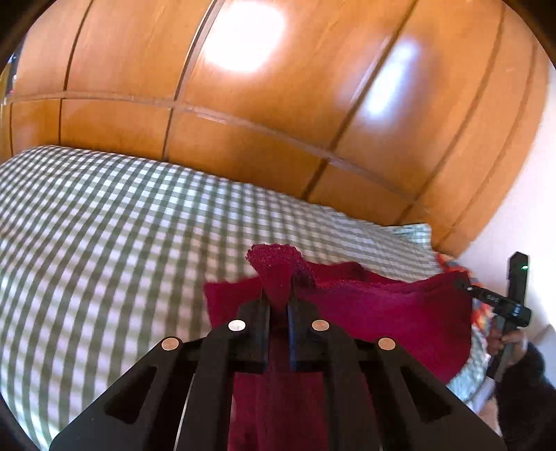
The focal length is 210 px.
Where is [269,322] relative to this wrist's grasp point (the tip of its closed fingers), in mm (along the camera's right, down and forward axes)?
(-4, 2, -46)

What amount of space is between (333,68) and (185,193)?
0.43 meters

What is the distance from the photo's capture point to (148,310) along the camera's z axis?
20.7 centimetres

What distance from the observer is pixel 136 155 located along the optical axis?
44.5 cm

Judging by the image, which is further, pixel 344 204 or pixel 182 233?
pixel 344 204

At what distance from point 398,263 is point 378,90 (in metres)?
0.47

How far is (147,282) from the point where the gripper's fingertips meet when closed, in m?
0.20

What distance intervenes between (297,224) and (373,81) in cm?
41.1

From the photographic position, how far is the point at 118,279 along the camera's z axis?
0.21 meters

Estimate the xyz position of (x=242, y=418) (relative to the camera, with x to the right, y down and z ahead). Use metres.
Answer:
(-0.032, 0.165, 0.138)

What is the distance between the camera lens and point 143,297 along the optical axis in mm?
215

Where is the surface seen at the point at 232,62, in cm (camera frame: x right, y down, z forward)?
(-9.9, -37.5, 34.6)

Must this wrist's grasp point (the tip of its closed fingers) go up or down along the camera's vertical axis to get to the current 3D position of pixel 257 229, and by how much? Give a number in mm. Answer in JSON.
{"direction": "up", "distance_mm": 46}

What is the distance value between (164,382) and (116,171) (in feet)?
1.49

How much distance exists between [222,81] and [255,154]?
204 mm

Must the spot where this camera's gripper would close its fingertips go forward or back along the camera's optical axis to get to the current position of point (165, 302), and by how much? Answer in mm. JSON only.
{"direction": "forward", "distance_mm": 95}

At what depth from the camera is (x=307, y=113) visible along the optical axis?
44.9 cm

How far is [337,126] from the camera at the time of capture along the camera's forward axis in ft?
1.56

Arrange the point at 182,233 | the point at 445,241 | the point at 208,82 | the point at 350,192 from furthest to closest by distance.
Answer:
the point at 445,241 > the point at 350,192 > the point at 208,82 > the point at 182,233

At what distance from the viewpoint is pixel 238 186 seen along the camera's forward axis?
0.47m

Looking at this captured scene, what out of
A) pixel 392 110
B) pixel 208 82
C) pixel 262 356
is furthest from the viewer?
pixel 392 110

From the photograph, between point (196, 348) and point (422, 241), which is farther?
point (422, 241)

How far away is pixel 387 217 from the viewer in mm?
694

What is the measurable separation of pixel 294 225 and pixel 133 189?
0.33 metres

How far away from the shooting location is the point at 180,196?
0.37 meters

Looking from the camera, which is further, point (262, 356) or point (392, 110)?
point (392, 110)

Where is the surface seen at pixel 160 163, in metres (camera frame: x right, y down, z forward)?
(-0.268, -0.163, 0.413)
